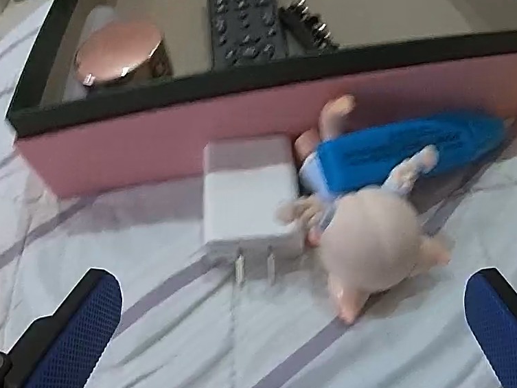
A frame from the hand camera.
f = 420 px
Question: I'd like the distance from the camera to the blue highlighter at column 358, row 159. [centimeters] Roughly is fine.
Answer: The camera sees the blue highlighter at column 358, row 159 at a depth of 16 cm.

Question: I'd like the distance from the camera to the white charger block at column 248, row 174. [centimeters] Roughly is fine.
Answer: The camera sees the white charger block at column 248, row 174 at a depth of 18 cm.

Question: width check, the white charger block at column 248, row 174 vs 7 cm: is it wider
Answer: No

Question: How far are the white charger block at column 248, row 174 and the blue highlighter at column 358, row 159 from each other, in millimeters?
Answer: From the white charger block at column 248, row 174 to the blue highlighter at column 358, row 159 it is 47 mm.

